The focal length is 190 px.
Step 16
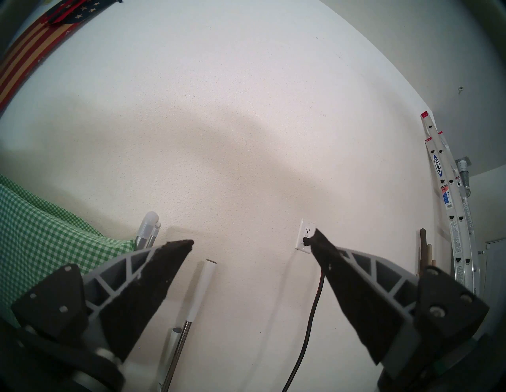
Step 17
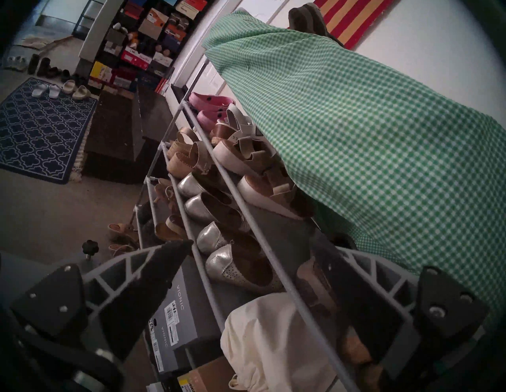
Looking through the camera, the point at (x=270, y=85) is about 28.7 centimetres away.
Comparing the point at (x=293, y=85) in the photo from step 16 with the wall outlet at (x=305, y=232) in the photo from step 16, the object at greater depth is the point at (x=293, y=85) in the photo from step 16.
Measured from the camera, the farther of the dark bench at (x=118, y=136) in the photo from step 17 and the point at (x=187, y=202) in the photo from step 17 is the dark bench at (x=118, y=136) in the photo from step 17.
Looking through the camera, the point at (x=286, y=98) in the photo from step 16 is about 81.0 centimetres away.
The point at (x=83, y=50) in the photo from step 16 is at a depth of 50.2 centimetres.
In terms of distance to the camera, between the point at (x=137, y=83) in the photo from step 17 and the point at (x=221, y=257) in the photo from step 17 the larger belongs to the point at (x=137, y=83) in the photo from step 17.
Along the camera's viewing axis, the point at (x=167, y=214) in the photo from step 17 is 63.3 centimetres out.
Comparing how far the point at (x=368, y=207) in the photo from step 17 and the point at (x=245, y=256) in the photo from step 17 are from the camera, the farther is the point at (x=245, y=256) in the photo from step 17.
